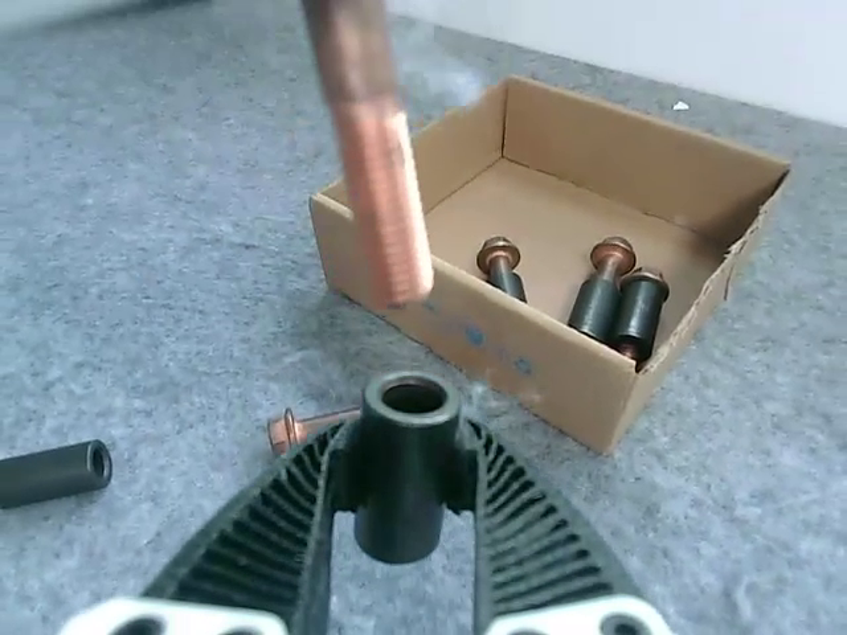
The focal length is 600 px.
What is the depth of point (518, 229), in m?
0.310
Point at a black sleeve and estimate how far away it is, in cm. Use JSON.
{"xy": [400, 466], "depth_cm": 10.8}
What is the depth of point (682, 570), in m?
0.190
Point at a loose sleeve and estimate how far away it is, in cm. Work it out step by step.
Location: (53, 474)
Opposite edges: (48, 450), (59, 498)
Size in the image = √((59 - 48)² + (498 - 450)²) = 49 px
Real size ≈ 1.7 cm
Distance = focal length · real size / size in the image = 600 · 1.7 / 49 = 20.8 cm
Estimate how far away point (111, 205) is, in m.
0.338
